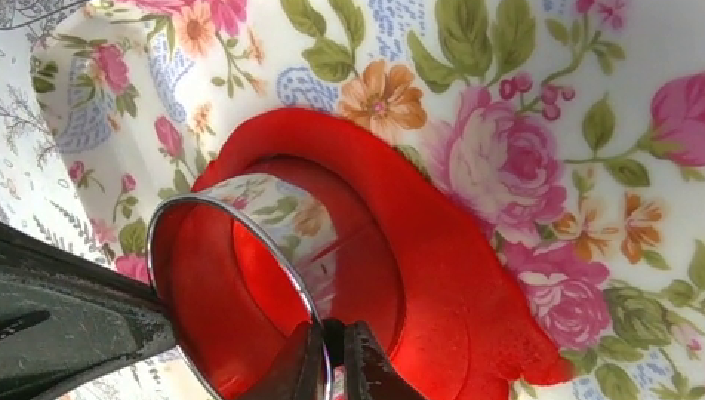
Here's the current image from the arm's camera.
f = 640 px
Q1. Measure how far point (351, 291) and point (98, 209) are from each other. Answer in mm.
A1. approx 138 mm

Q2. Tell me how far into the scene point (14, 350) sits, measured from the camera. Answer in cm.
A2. Estimated at 16.5 cm.

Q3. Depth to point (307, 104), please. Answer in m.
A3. It's 0.166 m away.

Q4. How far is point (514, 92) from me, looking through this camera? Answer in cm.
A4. 12.9 cm from the camera.

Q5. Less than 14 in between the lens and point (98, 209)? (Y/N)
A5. Y

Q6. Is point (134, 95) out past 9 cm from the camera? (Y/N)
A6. Y

